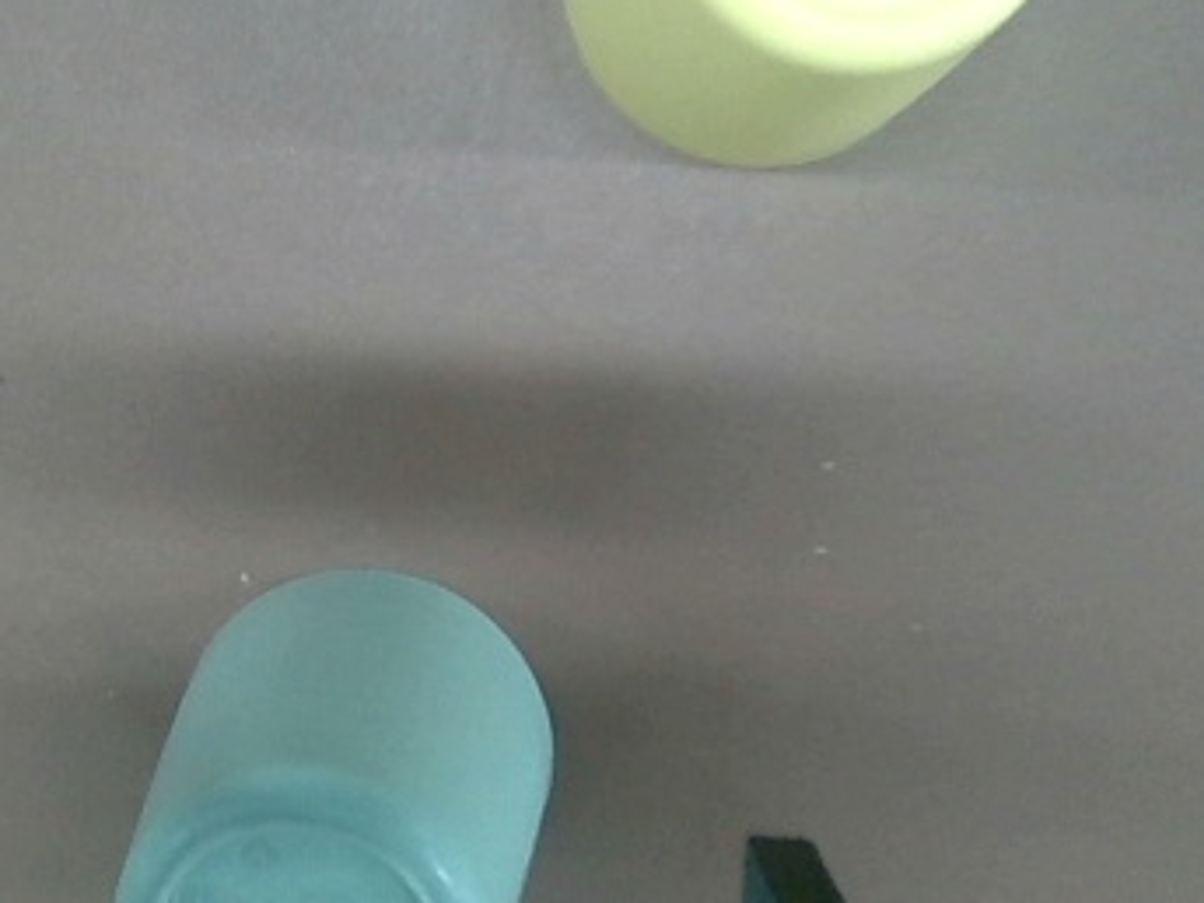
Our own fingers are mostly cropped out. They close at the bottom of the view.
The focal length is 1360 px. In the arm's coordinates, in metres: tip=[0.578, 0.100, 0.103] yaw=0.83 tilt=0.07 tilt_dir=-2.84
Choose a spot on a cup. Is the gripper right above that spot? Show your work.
Cup: pixel (334, 880)
Going straight down, the gripper lands at: (386, 757)
Offset right in the picture ~ -0.007 m
Offset up in the picture ~ -0.013 m
Picture right, in the arm's axes = (cos(yaw), sin(yaw)) = (cos(0.83), sin(0.83)) = (0.675, 0.738)
Picture up, in the arm's axes = (-sin(yaw), cos(yaw)) = (-0.738, 0.675)
Move = offset right * picture right + offset up * picture up = -0.007 * (0.675, 0.738) + (-0.013) * (-0.738, 0.675) = (0.005, -0.014) m
Target = tip + move = (0.578, 0.100) + (0.005, -0.014) = (0.583, 0.086) m
Length of the move = sqrt(0.005**2 + (-0.014)**2) = 0.015 m
Lined up (within 0.02 m)? 0.015 < 0.02, so yes
